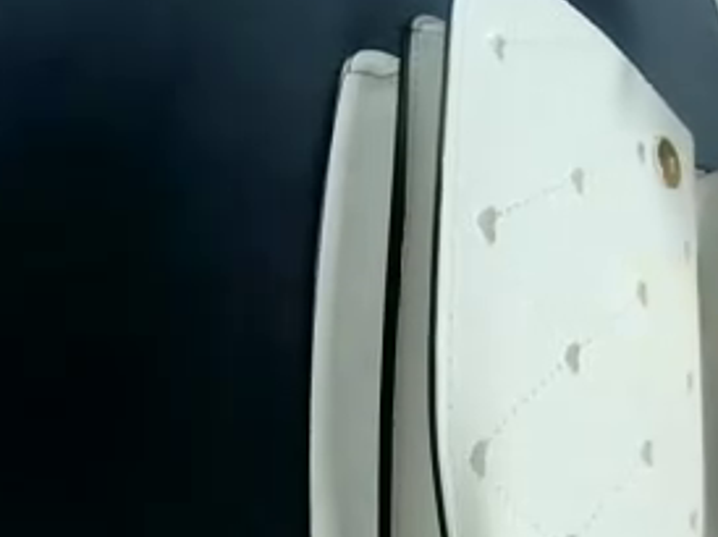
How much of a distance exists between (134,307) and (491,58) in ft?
0.34

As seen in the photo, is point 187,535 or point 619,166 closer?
point 187,535

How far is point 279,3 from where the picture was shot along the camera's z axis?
0.560ft

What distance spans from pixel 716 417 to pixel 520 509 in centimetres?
12.4

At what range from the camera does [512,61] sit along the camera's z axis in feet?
0.44

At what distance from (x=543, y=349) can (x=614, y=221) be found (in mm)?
54

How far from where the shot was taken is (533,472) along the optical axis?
0.357ft

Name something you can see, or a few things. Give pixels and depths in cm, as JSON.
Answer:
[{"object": "white bag", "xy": [562, 349], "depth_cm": 12.3}]

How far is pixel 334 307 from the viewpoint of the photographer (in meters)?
0.15

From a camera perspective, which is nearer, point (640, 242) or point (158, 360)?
point (158, 360)

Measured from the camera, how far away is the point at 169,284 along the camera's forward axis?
0.439 feet

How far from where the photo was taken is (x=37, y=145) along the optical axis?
0.13 meters

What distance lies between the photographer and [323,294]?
0.15 metres

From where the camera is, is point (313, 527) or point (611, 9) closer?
point (313, 527)

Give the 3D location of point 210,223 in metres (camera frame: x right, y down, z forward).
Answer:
(-0.039, -0.013, 0.143)

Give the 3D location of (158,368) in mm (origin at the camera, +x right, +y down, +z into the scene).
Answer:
(-49, 21, 127)

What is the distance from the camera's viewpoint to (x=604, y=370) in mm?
132

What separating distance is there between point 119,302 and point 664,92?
30.4 centimetres
